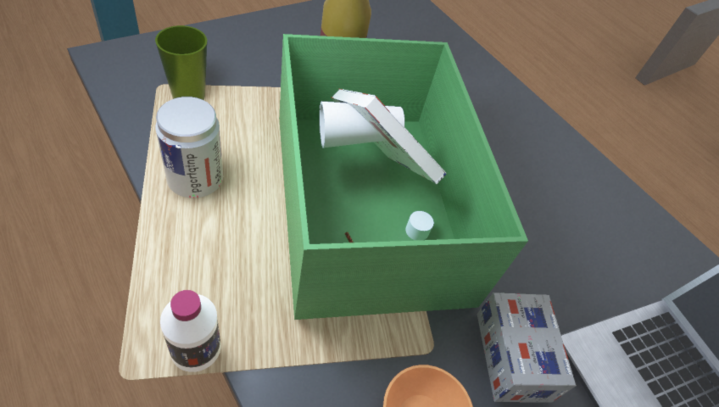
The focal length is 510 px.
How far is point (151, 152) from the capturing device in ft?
2.64

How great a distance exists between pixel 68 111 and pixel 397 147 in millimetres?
1868

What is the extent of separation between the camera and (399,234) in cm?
77.9

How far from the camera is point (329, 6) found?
78.3 centimetres

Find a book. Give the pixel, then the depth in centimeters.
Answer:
(392,135), 64.9 centimeters

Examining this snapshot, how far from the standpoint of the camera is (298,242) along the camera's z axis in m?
0.59

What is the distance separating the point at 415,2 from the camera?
120.9 cm

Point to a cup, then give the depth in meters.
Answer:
[348, 125], 0.705 meters

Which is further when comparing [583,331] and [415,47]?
[415,47]

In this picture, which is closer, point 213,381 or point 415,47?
point 415,47

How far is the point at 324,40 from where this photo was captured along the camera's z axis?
77.5 cm

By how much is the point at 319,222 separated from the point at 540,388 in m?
0.37

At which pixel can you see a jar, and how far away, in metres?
[190, 147], 0.675 metres

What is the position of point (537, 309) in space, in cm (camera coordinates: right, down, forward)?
(23.1, 13.7, 66.5)

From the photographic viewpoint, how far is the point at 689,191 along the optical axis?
237.3cm

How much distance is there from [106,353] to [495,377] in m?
1.29

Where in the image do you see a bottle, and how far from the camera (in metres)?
(191, 331), 0.542 metres

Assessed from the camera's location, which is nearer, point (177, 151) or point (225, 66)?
point (177, 151)

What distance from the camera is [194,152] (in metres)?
0.68

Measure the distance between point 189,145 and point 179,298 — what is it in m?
0.23

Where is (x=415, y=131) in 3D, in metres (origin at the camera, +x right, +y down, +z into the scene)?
(0.100, -0.129, 0.926)
